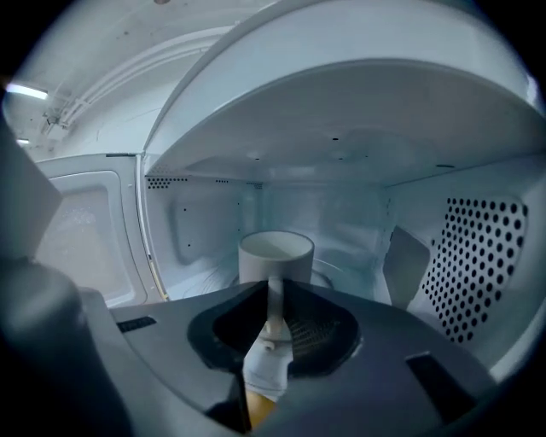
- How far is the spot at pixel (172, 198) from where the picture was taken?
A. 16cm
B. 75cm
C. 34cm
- A.
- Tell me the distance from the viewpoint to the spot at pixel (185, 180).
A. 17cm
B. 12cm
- A.
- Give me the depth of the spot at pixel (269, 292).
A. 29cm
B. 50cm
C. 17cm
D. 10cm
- D.
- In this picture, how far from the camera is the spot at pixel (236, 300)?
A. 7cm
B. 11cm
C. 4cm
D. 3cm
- A.
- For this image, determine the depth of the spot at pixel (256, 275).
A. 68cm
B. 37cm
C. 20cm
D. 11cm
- D.
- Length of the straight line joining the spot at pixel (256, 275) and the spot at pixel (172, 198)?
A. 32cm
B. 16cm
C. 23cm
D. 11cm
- B.
